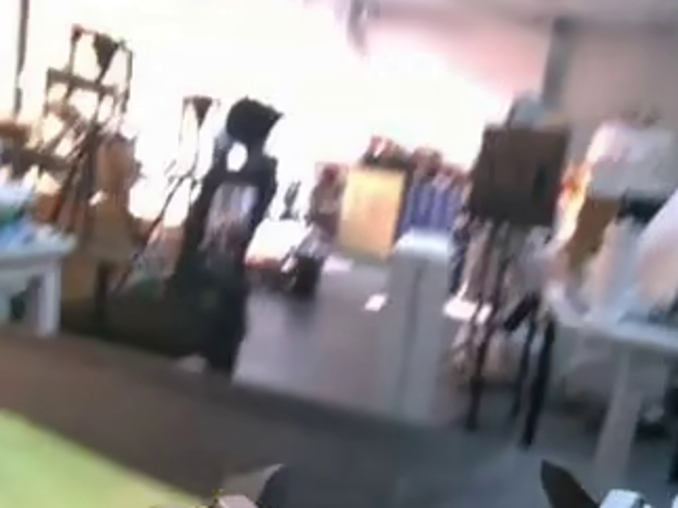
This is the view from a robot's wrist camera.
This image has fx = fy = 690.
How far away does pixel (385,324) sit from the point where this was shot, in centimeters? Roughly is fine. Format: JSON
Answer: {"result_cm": 127}
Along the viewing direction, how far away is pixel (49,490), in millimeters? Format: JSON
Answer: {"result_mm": 402}
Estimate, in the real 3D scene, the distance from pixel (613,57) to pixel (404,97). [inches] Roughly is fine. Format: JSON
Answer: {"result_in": 80}
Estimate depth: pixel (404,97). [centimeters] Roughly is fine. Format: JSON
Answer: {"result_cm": 706}
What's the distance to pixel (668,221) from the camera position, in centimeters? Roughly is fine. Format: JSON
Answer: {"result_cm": 264}
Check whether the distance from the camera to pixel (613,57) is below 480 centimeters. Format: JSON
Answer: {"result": false}
